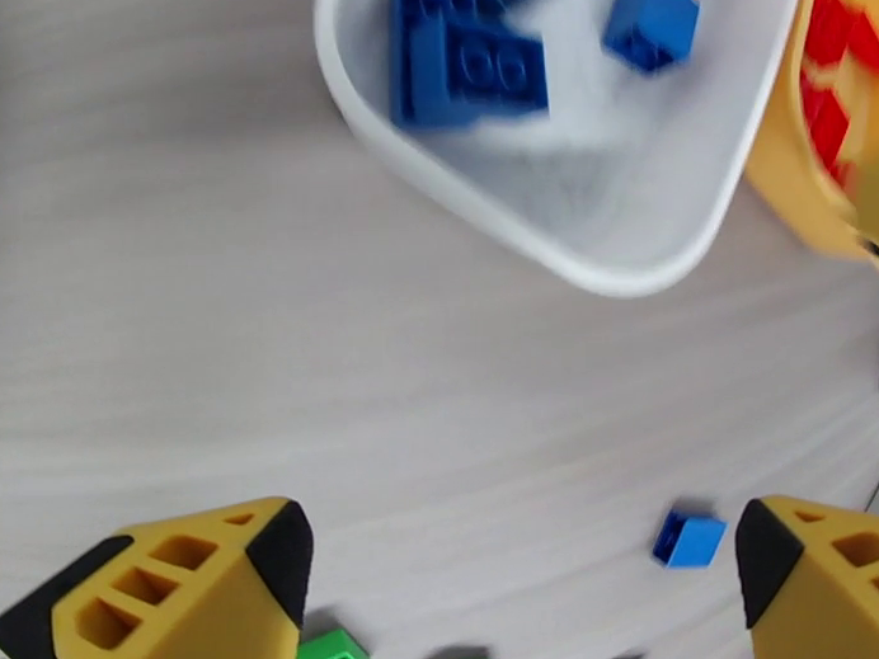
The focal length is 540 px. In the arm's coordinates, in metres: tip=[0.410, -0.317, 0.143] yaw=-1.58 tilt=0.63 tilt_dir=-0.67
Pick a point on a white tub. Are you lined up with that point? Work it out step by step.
White tub: pixel (578, 272)
Going straight down, the gripper lands at: (382, 404)
Gap right in the image ≈ 0.048 m
Gap up in the image ≈ 0.051 m
Image right, in the arm's axes = (cos(yaw), sin(yaw)) = (cos(-1.58), sin(-1.58)) = (-0.009, -1.000)
Image up, in the arm's axes = (-sin(yaw), cos(yaw)) = (1.000, -0.009)
Move = gap right × image right + gap up × image up = 0.048 × (-0.009, -1.000) + 0.051 × (1.000, -0.009) = (0.051, -0.048) m
Goal = tip + move = (0.410, -0.317) + (0.051, -0.048) = (0.461, -0.365) m
Length of the move = √(0.051² + (-0.048)²) = 0.070 m
Lined up (within 0.02 m)? 0.070 ≥ 0.02, so no
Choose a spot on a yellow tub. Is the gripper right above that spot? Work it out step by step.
Yellow tub: pixel (771, 153)
Going straight down, the gripper lands at: (382, 404)
Gap right in the image ≈ 0.179 m
Gap up in the image ≈ 0.115 m
Image right, in the arm's axes = (cos(yaw), sin(yaw)) = (cos(-1.58), sin(-1.58)) = (-0.009, -1.000)
Image up, in the arm's axes = (-sin(yaw), cos(yaw)) = (1.000, -0.009)
Move = gap right × image right + gap up × image up = 0.179 × (-0.009, -1.000) + 0.115 × (1.000, -0.009) = (0.113, -0.180) m
Goal = tip + move = (0.410, -0.317) + (0.113, -0.180) = (0.523, -0.497) m
Length of the move = √(0.113² + (-0.180)²) = 0.213 m
Lined up (within 0.02 m)? 0.213 ≥ 0.02, so no
